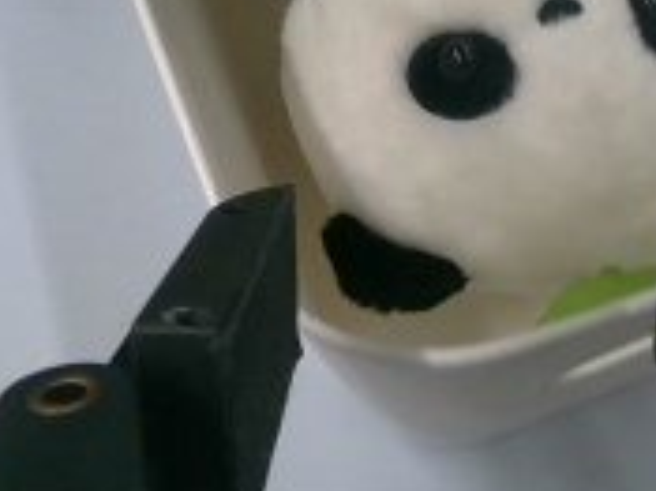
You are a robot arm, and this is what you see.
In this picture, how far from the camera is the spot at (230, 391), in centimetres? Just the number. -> 7.4
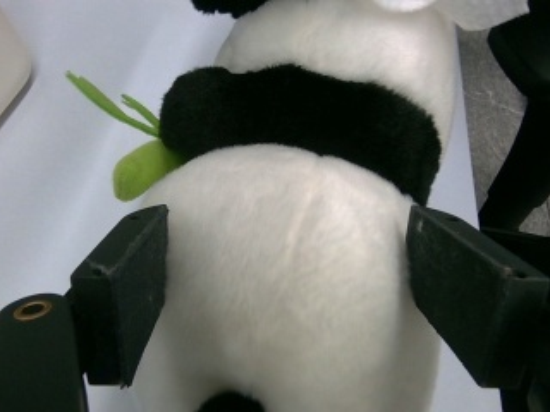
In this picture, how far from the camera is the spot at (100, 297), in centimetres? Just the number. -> 6.5
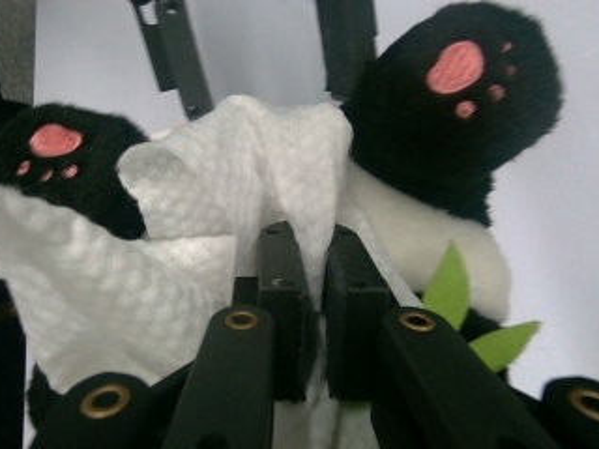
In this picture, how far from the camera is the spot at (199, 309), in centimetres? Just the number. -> 9.4
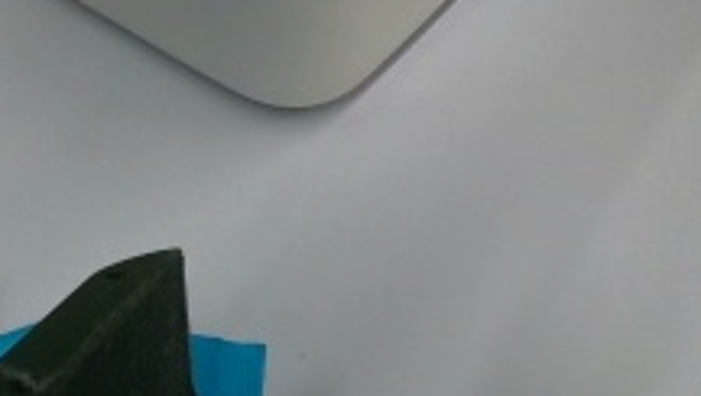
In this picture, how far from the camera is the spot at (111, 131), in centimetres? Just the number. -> 24.7
